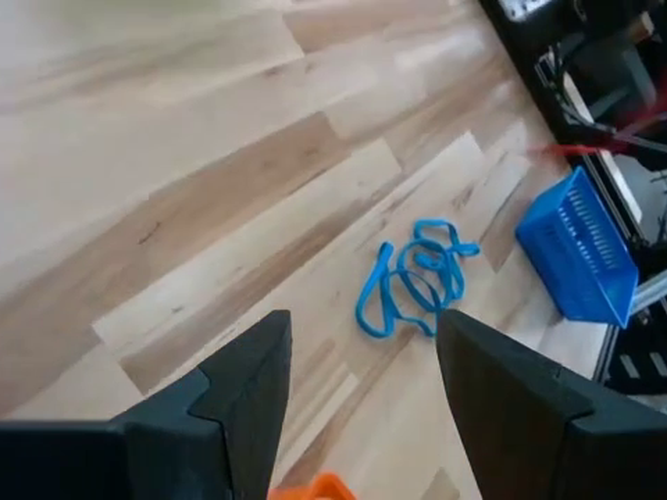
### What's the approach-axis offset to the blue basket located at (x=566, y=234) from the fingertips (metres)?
0.338 m

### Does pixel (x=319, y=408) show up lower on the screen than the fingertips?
yes

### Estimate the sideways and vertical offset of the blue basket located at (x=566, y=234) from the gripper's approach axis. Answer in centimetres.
22.8 cm to the right, then 8.1 cm down

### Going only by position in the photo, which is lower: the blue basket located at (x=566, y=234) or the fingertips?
the fingertips

